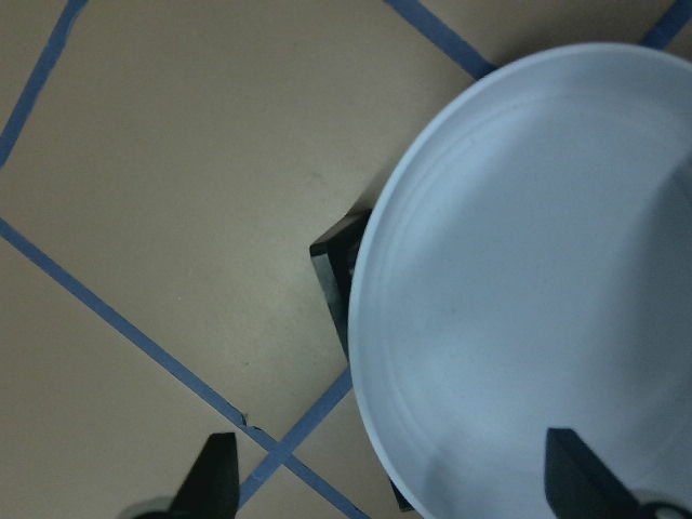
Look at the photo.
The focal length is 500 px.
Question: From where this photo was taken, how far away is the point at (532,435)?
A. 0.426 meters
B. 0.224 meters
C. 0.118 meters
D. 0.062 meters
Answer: B. 0.224 meters

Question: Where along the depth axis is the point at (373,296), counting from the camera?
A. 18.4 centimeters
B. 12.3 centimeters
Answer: A. 18.4 centimeters

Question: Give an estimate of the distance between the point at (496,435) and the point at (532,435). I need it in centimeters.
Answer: 1.8 centimeters

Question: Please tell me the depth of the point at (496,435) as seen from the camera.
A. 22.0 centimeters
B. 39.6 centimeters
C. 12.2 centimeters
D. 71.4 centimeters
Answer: A. 22.0 centimeters

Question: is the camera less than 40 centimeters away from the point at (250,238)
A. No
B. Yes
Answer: B. Yes

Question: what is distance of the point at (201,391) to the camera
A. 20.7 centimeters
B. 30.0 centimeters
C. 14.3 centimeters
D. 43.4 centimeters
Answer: B. 30.0 centimeters

